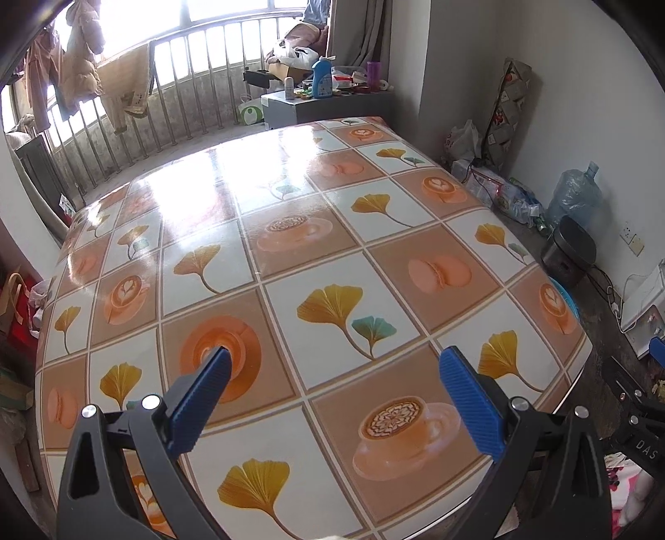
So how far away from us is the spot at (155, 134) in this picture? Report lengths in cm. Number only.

151.4

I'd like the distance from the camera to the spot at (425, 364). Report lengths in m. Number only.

0.159

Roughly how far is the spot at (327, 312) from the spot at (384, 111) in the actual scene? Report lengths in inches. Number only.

49.0

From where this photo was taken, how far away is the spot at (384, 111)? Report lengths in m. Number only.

1.051

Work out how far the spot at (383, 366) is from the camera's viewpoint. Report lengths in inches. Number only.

6.3

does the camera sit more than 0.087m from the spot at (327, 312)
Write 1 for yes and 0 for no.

1

